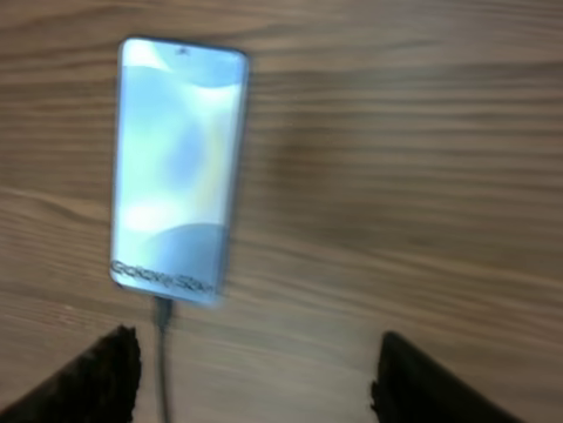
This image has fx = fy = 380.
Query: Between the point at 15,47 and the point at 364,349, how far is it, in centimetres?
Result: about 29.2 cm
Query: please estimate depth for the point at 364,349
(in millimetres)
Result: about 255 mm
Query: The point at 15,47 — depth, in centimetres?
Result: about 22.4 cm
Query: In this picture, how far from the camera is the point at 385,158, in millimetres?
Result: about 221 mm
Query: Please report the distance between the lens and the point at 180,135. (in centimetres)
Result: about 22.0 cm
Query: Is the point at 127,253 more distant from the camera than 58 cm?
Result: no
